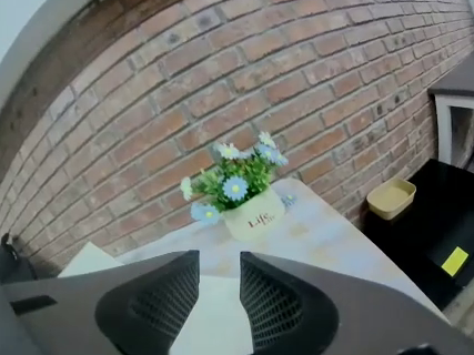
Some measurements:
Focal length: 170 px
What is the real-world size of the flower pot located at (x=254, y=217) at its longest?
11.6 cm.
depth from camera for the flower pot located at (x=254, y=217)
29.5 cm.
